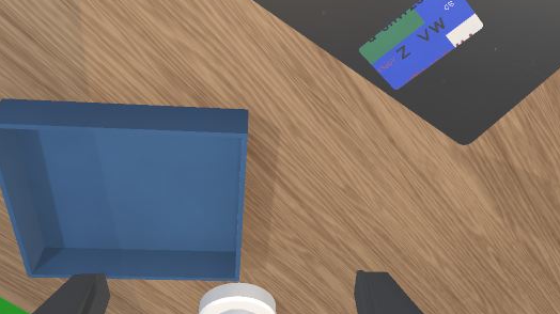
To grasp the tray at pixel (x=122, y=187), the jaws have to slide left.
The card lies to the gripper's right.
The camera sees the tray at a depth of 43.5 centimetres.
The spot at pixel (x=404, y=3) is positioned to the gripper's right.
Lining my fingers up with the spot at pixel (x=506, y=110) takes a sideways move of 22.2 centimetres right.
